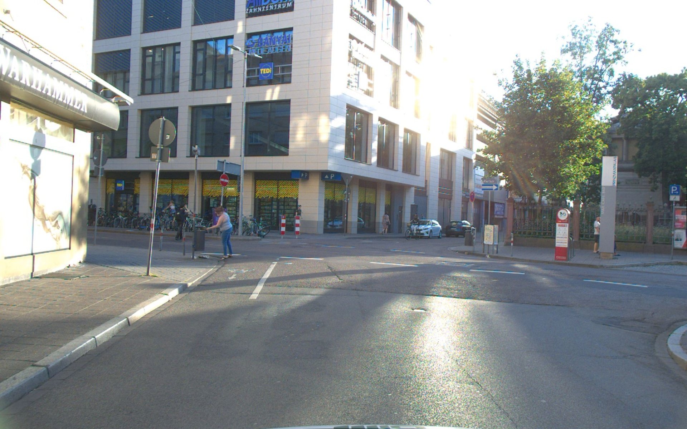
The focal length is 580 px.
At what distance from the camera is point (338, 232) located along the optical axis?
131 ft

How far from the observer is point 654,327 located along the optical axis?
9.34 meters

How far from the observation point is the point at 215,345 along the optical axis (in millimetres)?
6676

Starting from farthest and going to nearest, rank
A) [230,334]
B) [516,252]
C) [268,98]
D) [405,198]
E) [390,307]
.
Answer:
1. [405,198]
2. [268,98]
3. [516,252]
4. [390,307]
5. [230,334]

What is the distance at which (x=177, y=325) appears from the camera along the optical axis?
25.5 ft

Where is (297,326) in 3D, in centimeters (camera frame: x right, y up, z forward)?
(-70, -149, 779)

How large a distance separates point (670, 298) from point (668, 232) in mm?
18503

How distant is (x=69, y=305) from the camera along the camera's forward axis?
27.8ft

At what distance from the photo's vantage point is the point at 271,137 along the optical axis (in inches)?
2519

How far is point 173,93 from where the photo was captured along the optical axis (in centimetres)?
4117

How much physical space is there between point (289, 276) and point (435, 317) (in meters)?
5.24

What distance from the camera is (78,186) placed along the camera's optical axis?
12.8m

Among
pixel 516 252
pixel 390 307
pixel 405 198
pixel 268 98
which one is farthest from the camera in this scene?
pixel 405 198

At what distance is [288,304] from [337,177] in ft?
89.3

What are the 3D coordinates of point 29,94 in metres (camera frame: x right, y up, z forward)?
(-5.22, 1.81, 9.44)

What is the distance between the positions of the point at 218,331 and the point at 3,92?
5.48 m

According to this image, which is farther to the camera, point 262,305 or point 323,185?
point 323,185

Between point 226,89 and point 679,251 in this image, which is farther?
point 226,89

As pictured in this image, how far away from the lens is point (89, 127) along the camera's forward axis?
43.1 ft

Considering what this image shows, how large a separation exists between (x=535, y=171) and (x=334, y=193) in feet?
43.6

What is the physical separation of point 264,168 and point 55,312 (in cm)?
2964

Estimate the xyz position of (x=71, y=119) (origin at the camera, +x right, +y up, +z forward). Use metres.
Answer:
(-5.84, 1.84, 12.16)

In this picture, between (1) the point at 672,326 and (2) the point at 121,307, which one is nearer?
(2) the point at 121,307
